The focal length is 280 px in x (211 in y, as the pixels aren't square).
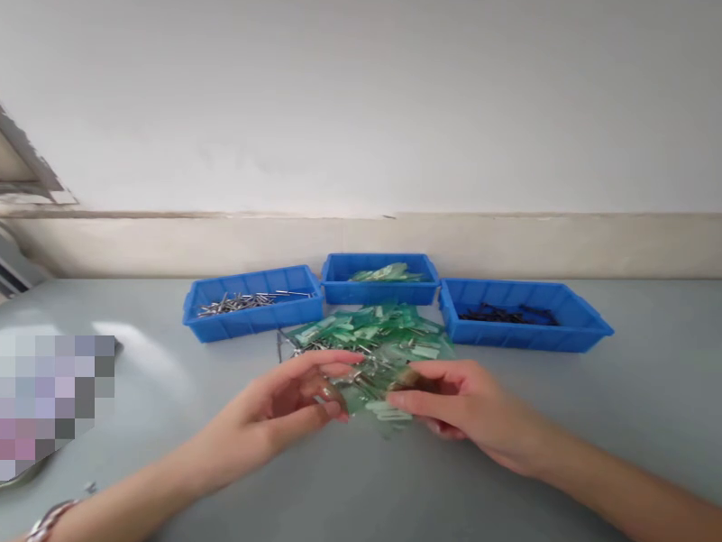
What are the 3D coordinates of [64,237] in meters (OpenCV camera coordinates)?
(-0.448, -0.066, 0.393)

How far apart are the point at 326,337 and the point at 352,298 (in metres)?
0.077

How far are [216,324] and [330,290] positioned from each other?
0.455 feet

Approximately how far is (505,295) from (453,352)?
128mm

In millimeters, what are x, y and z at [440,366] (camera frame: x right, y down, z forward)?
(58, 92, 209)

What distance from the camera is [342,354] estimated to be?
0.203 metres

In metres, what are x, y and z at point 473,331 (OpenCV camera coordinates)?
(0.115, 0.082, 0.295)

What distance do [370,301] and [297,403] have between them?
0.586ft

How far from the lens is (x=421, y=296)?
35.4 cm

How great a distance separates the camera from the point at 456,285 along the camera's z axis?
35.3 centimetres

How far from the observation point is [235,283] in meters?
0.354

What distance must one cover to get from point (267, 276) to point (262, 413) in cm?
23.2

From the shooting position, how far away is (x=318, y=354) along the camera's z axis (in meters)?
0.199

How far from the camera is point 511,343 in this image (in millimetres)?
301

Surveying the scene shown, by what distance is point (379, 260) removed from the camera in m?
0.413

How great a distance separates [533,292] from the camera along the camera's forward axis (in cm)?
35.3

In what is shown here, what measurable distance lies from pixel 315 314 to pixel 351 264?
13.0 cm

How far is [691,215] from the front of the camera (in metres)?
0.411
